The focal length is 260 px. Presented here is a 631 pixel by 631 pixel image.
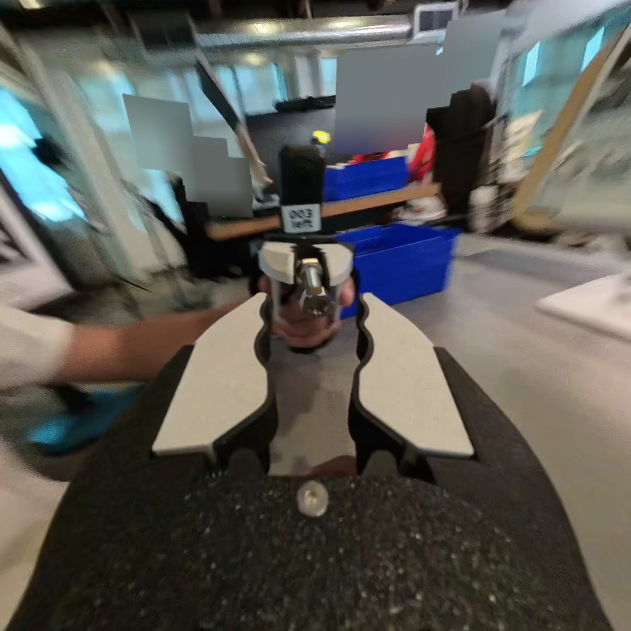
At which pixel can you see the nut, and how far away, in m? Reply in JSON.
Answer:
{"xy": [315, 304], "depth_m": 0.142}

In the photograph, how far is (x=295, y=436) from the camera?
0.830 feet

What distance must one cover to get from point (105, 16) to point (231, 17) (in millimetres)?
1476

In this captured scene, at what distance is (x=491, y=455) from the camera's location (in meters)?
0.060

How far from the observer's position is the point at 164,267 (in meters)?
4.819

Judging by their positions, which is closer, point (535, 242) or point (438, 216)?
point (438, 216)

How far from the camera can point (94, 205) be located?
155.39 inches

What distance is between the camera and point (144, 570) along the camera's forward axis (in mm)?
41

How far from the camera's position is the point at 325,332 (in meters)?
0.273

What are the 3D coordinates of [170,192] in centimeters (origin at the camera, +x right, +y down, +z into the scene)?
(-246.8, -208.8, 449.2)

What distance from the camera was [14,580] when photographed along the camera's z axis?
22.0 cm

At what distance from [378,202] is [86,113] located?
204.17 inches

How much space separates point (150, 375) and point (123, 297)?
4.143 meters

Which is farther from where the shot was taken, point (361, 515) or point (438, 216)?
point (438, 216)

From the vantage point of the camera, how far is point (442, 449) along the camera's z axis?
0.062m

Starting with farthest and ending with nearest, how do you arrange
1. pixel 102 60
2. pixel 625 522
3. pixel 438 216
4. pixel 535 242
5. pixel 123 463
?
pixel 102 60, pixel 535 242, pixel 438 216, pixel 625 522, pixel 123 463

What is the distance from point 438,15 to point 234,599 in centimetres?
609.9

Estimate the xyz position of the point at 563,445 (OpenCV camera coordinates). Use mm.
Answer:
(189, 99, 202)
